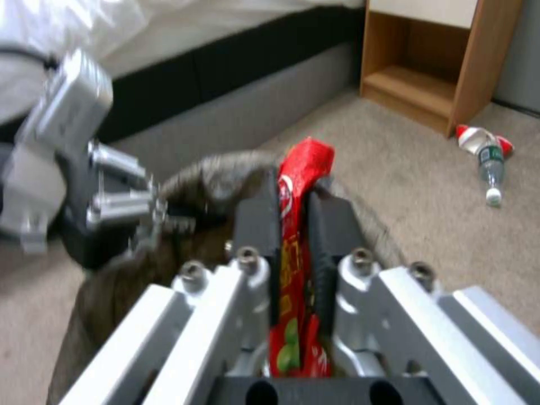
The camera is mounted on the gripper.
> Which would the camera see as farther away: pixel (168,129) or pixel (323,64)?
pixel (323,64)
> For this image, determine the depth of pixel (436,224). Measure in inches. Just the number.
28.5
> Please verify whether the lens is less than 100 inches from pixel (315,112). Write 1 for yes and 0 for no.
1
